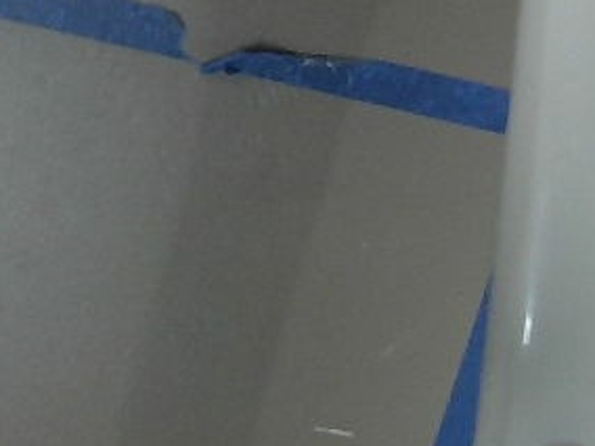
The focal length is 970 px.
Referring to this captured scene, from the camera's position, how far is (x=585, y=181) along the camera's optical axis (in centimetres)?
13.9

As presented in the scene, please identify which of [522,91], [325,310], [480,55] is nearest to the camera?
[522,91]

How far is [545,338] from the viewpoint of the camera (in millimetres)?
141

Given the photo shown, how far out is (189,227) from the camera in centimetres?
22.4

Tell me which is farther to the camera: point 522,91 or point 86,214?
point 86,214

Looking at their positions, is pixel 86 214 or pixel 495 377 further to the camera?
pixel 86 214

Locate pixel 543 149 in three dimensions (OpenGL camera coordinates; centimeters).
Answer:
(3.6, 1.1, -14.0)

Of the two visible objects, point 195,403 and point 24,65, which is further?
point 195,403

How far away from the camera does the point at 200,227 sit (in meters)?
0.224

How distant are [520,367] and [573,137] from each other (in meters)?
0.035

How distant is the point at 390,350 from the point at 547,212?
0.100 metres

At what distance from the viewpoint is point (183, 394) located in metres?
0.242

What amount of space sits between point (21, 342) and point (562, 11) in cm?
15.5

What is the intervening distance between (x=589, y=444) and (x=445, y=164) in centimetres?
8.6

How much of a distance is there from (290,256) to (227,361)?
3.2 cm

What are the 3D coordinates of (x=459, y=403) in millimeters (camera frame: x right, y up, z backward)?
(40, -45, -239)

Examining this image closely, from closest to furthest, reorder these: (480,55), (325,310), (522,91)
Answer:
(522,91)
(480,55)
(325,310)

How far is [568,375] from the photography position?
0.465 feet

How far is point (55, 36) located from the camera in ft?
0.683

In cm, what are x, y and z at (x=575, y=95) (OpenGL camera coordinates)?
(4.0, 1.9, -13.9)

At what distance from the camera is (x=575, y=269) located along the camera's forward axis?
0.140 metres

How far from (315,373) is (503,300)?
101mm

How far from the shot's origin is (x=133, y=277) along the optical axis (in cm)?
23.0
